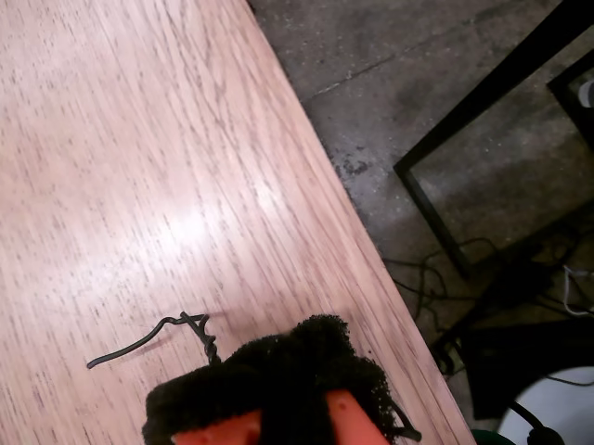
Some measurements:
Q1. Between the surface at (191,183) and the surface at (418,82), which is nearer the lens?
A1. the surface at (191,183)

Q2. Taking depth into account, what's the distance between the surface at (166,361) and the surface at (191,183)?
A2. around 53 mm

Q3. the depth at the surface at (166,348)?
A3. around 92 mm

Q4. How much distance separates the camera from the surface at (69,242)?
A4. around 97 mm

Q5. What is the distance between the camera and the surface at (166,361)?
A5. around 92 mm

